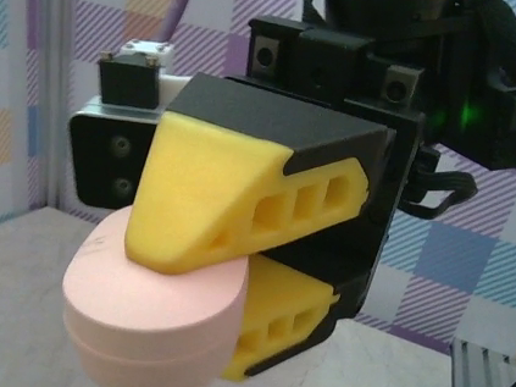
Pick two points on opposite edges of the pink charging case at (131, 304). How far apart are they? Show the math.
Actual size ≈ 4.0 cm
Endpoints: (64, 276), (234, 348)
Apparent size = √((234 − 64)² + (348 − 276)²) = 185 px
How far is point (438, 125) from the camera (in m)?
0.220
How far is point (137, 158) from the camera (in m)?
0.188
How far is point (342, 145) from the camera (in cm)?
11.3
